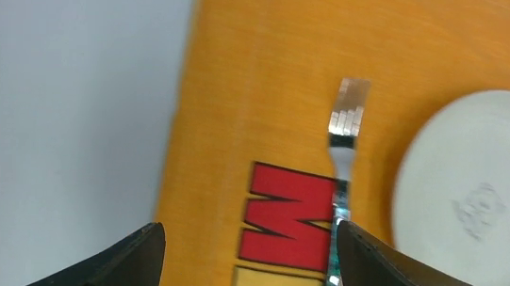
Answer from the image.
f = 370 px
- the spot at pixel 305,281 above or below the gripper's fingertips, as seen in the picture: below
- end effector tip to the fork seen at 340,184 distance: 166mm
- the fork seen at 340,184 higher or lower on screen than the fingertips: higher
